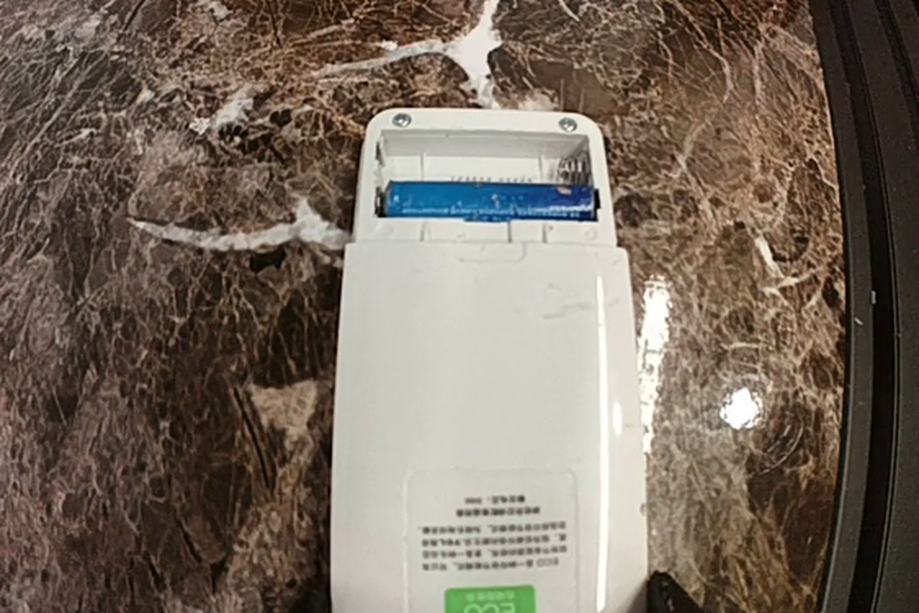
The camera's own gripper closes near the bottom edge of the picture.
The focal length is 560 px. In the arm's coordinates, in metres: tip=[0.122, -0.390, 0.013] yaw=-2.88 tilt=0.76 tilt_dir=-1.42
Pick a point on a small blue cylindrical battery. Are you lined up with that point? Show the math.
Small blue cylindrical battery: pixel (406, 198)
Where the gripper would land if lowered straight down: (491, 608)
Error right in the picture ~ -0.017 m
Error up in the picture ~ 0.078 m
Picture right, in the arm's axes = (cos(yaw), sin(yaw)) = (cos(-2.88), sin(-2.88)) = (-0.966, -0.259)
Picture up, in the arm's axes = (-sin(yaw), cos(yaw)) = (0.259, -0.966)
Move = error right * picture right + error up * picture up = -0.017 * (-0.966, -0.259) + 0.078 * (0.259, -0.966) = (0.037, -0.071) m
New position = tip + move = (0.122, -0.390) + (0.037, -0.071) = (0.159, -0.461) m
Length of the move = sqrt(0.037**2 + (-0.071)**2) = 0.080 m
Lined up (within 0.02 m)? 0.080 >= 0.02, so no
